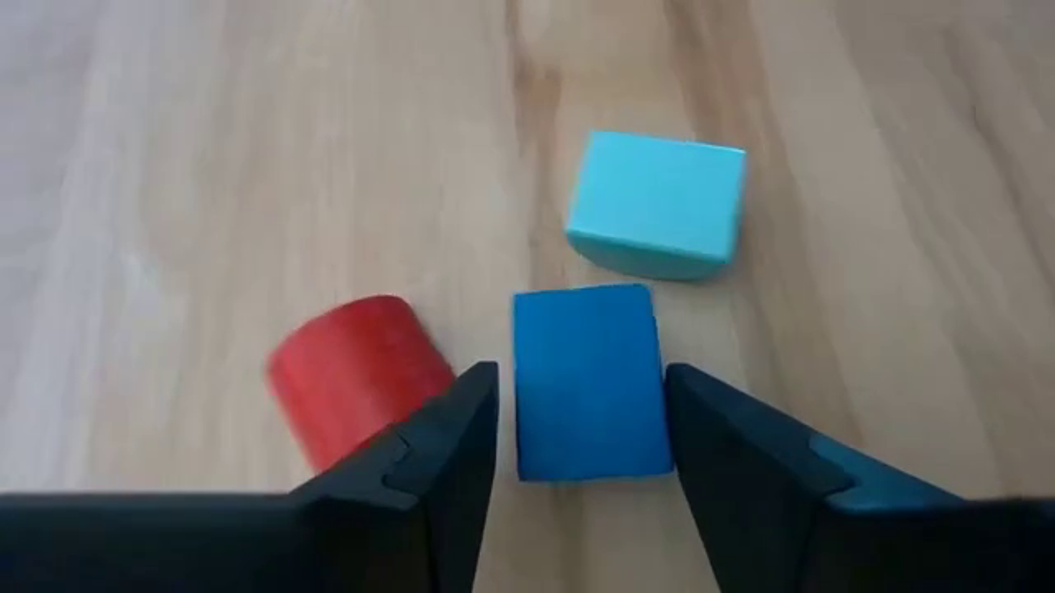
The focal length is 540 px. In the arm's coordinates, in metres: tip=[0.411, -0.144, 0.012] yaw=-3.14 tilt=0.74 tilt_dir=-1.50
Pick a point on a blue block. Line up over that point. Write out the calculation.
Blue block: pixel (589, 382)
Going straight down, the gripper lands at: (581, 395)
Error right in the picture ~ 0.002 m
Error up in the picture ~ 0.001 m
Picture right, in the arm's axes = (cos(yaw), sin(yaw)) = (cos(-3.14), sin(-3.14)) = (-1.000, -0.002)
Picture up, in the arm's axes = (-sin(yaw), cos(yaw)) = (0.002, -1.000)
Move = error right * picture right + error up * picture up = 0.002 * (-1.000, -0.002) + 0.001 * (0.002, -1.000) = (-0.002, -0.001) m
Target = tip + move = (0.411, -0.144) + (-0.002, -0.001) = (0.409, -0.145) m
Distance to move = sqrt((-0.002)**2 + (-0.001)**2) = 0.002 m
Already lined up (within 0.02 m)? 0.002 < 0.02, so yes
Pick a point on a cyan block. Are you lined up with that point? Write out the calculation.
Cyan block: pixel (655, 201)
Going straight down, the gripper lands at: (581, 395)
Error right in the picture ~ 0.018 m
Error up in the picture ~ 0.042 m
Picture right, in the arm's axes = (cos(yaw), sin(yaw)) = (cos(-3.14), sin(-3.14)) = (-1.000, -0.002)
Picture up, in the arm's axes = (-sin(yaw), cos(yaw)) = (0.002, -1.000)
Move = error right * picture right + error up * picture up = 0.018 * (-1.000, -0.002) + 0.042 * (0.002, -1.000) = (-0.018, -0.042) m
Target = tip + move = (0.411, -0.144) + (-0.018, -0.042) = (0.393, -0.186) m
Distance to move = sqrt((-0.018)**2 + (-0.042)**2) = 0.046 m
Lined up (within 0.02 m)? 0.046 >= 0.02, so no
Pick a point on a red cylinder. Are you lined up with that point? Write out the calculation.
Red cylinder: pixel (353, 374)
Going straight down, the gripper lands at: (581, 395)
Error right in the picture ~ -0.047 m
Error up in the picture ~ 0.004 m
Picture right, in the arm's axes = (cos(yaw), sin(yaw)) = (cos(-3.14), sin(-3.14)) = (-1.000, -0.002)
Picture up, in the arm's axes = (-sin(yaw), cos(yaw)) = (0.002, -1.000)
Move = error right * picture right + error up * picture up = -0.047 * (-1.000, -0.002) + 0.004 * (0.002, -1.000) = (0.047, -0.004) m
Target = tip + move = (0.411, -0.144) + (0.047, -0.004) = (0.458, -0.148) m
Distance to move = sqrt(0.047**2 + (-0.004)**2) = 0.047 m
Lined up (within 0.02 m)? 0.047 >= 0.02, so no
